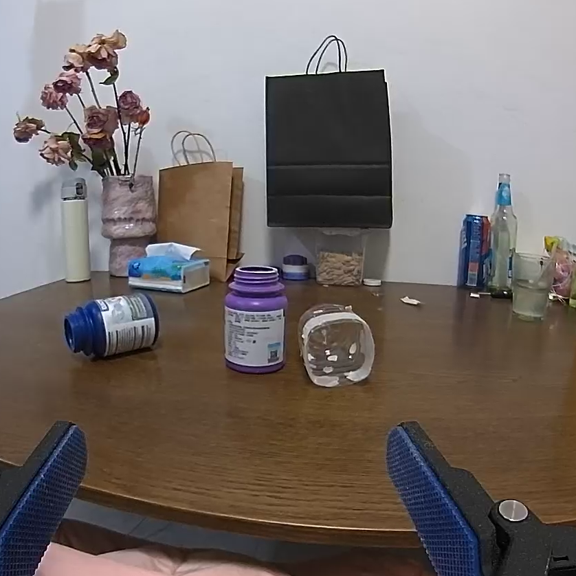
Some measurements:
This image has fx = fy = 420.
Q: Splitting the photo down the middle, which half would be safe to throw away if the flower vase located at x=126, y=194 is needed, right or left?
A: right
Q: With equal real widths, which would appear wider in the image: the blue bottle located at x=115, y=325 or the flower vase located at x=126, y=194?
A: the blue bottle
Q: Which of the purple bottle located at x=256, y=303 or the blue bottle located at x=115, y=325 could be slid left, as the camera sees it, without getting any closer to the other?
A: the blue bottle
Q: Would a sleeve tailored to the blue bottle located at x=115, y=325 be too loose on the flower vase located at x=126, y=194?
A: no
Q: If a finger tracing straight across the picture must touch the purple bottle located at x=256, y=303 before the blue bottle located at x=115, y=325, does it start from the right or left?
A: right
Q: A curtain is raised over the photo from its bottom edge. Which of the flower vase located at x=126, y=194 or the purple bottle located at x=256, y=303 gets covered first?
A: the purple bottle
